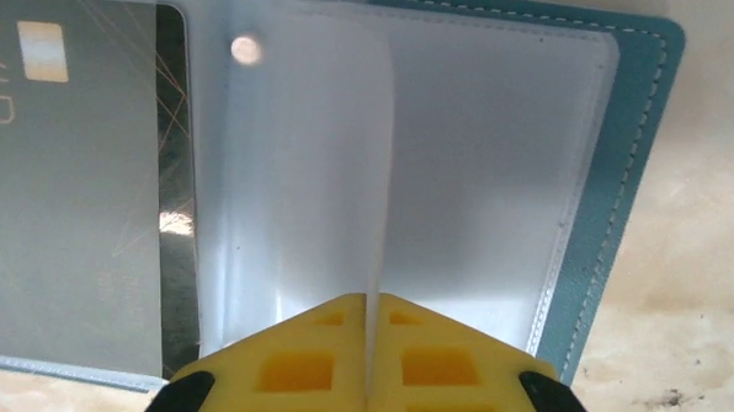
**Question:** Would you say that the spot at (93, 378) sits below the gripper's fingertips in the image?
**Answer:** Yes.

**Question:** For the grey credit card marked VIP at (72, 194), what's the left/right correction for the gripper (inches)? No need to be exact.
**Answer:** Left by 3 in.

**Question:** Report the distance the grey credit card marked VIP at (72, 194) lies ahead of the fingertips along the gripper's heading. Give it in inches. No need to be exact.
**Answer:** Approximately 1 in.

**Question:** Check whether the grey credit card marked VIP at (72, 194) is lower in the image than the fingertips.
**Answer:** No.

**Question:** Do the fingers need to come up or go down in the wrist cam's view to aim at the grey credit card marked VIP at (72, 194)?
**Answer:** Up.

